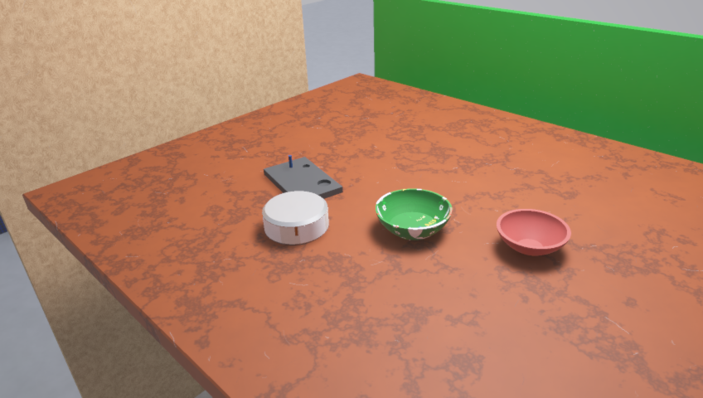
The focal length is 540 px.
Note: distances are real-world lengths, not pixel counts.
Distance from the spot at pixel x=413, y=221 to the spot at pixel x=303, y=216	14.5 cm
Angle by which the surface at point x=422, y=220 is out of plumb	90°
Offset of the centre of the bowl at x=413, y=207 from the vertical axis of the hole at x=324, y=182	16.5 cm
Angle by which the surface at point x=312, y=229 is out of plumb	0°
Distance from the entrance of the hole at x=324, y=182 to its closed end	0.6 cm
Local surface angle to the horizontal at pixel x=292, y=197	0°
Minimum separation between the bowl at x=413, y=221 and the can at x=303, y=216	6.2 cm
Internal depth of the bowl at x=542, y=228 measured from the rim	2.7 cm
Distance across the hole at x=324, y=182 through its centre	2.1 cm
